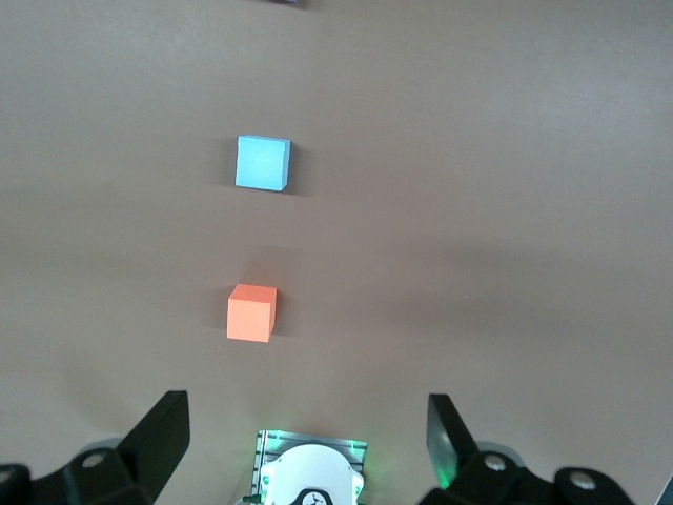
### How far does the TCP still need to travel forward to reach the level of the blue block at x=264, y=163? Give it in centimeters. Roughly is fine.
37 centimeters or so.

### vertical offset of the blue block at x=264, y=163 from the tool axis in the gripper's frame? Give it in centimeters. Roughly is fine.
In gripper coordinates, the vertical correction needed to align with the blue block at x=264, y=163 is 13 centimeters up.

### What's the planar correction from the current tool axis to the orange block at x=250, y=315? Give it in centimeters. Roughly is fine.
Go 11 centimeters to the left and 7 centimeters down.

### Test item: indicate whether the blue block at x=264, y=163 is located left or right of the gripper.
Should be left.

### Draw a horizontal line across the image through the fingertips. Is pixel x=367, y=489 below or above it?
Pixel x=367, y=489 appears below the fingertips in the image.

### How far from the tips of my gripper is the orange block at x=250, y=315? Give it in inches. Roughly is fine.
It's 17 inches.

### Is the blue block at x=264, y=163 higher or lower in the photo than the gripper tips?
The blue block at x=264, y=163 is higher in the photo.

